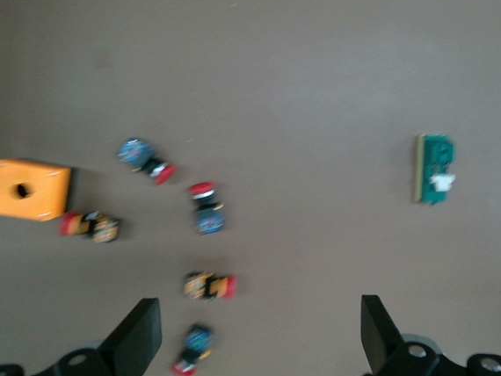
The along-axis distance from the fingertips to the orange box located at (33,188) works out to 30 cm.
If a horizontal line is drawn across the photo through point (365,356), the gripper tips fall above it.
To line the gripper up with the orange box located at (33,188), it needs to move 33 cm to the left.
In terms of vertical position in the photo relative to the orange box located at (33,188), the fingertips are further down.
